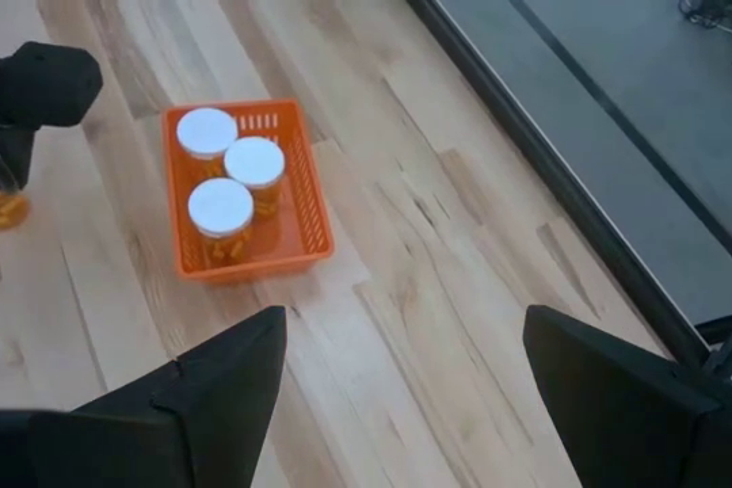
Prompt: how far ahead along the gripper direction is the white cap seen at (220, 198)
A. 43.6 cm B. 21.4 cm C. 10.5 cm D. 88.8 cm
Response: B.

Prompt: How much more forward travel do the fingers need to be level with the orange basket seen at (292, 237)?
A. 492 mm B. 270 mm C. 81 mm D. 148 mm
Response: B.

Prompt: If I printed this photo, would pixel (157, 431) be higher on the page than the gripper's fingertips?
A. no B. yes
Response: A.

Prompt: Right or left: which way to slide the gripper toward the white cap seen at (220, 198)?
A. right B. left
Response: B.

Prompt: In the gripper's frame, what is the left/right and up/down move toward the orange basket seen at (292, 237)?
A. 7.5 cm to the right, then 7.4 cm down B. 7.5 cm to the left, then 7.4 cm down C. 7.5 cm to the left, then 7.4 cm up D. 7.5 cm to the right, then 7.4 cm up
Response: B.

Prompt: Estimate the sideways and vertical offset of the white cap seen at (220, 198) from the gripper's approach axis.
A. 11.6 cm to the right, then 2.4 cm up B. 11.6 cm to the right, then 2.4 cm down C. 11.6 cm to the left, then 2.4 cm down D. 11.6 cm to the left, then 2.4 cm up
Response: C.

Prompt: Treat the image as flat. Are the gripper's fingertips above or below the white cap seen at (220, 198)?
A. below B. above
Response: A.

